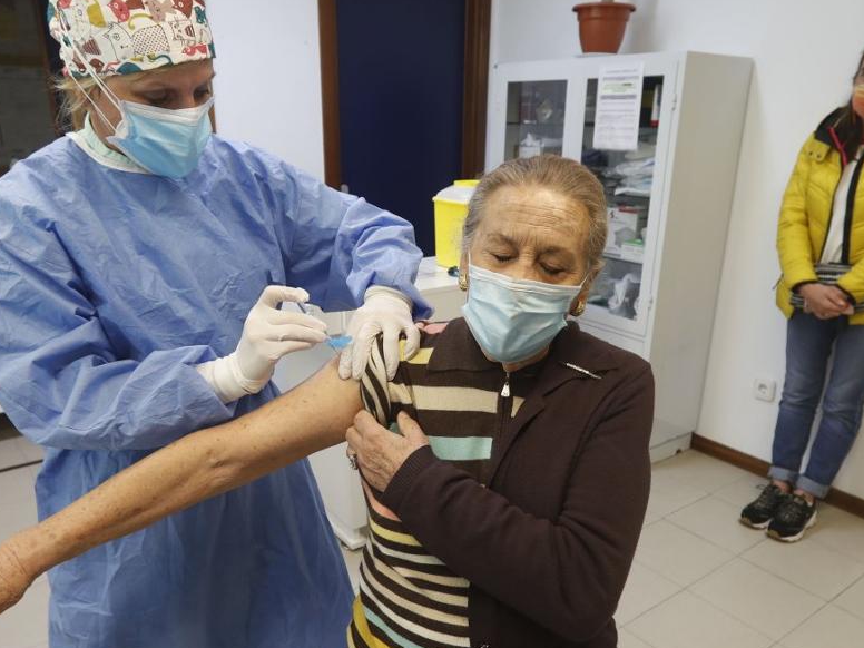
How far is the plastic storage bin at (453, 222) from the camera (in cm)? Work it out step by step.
Endpoints: (466, 179), (445, 269)
Actual size: about 28.3 cm
Size in pixels = sqrt((466 - 445)^2 + (269 - 179)^2) = 92 px
Focal length: about 700 px
Distance from the camera = focal length * actual size / size in pixels = 700 * 28.3 / 92 = 215.3 cm
